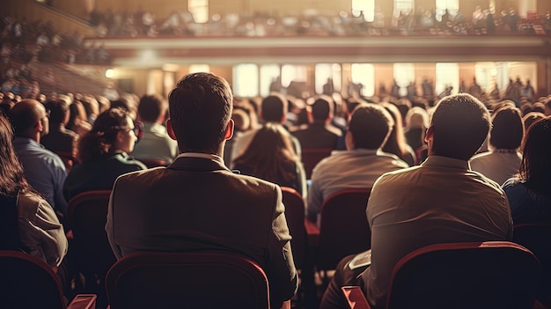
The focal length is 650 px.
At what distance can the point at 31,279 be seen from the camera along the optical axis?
1.73m

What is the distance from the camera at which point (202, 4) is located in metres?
28.8

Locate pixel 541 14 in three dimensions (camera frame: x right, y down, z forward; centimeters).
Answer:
(951, -500, 2305)

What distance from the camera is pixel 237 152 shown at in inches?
196

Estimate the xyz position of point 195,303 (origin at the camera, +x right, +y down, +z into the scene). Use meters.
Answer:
(-0.20, 0.38, 1.64)

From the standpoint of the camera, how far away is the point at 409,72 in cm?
2844

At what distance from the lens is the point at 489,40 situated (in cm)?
2216

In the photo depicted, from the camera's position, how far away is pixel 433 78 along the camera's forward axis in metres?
27.8

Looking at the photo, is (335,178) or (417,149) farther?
(417,149)

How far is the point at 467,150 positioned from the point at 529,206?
1.91 feet

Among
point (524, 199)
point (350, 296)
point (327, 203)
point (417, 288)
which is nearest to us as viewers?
point (417, 288)

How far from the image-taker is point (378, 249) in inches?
82.5

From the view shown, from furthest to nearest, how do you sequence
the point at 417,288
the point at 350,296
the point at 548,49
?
1. the point at 548,49
2. the point at 350,296
3. the point at 417,288

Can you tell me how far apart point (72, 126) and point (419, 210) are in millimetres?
4594

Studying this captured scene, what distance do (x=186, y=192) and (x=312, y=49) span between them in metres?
20.8

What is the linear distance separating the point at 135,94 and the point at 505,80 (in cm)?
1353

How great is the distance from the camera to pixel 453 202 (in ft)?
6.58

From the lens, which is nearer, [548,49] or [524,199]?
[524,199]

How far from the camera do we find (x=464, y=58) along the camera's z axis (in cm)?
2189

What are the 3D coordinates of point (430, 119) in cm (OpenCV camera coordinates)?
(53, -12, 220)

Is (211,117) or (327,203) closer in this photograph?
(211,117)

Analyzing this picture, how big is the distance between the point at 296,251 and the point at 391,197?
1.22 metres

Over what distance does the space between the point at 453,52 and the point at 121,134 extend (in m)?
20.1
